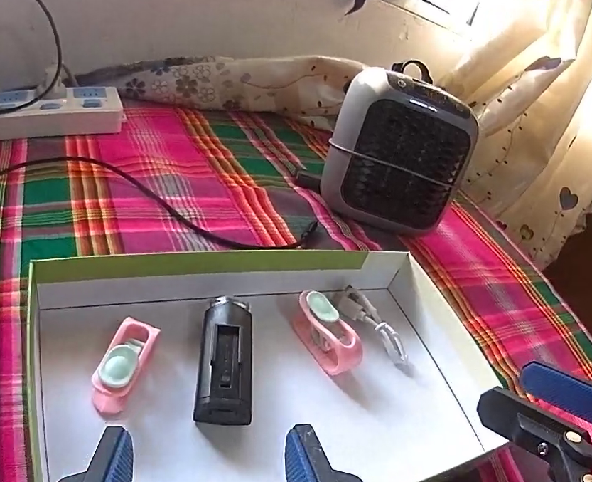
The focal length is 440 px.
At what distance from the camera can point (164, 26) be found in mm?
471

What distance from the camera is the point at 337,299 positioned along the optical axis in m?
0.287

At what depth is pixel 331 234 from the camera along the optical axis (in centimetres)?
35.7

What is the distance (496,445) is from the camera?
0.626ft

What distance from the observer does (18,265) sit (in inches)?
8.70

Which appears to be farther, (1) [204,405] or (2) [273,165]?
(2) [273,165]

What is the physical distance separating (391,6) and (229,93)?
0.300m

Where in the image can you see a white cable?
[386,333]

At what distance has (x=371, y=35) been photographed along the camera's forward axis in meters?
0.594

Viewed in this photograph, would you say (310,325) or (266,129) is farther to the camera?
(266,129)

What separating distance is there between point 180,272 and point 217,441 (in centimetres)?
9.2

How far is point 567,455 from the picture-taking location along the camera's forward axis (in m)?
0.127

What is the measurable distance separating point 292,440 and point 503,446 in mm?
154

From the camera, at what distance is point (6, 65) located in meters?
0.400

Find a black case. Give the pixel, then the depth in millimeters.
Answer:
(226, 369), 191 millimeters

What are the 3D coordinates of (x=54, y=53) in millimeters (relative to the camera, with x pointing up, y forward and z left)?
(234, 424, 262)

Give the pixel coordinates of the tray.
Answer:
(436, 340)

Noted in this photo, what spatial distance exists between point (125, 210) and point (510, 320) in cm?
33.5

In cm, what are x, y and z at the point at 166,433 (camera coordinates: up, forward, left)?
(-8.5, 17.5, 5.6)
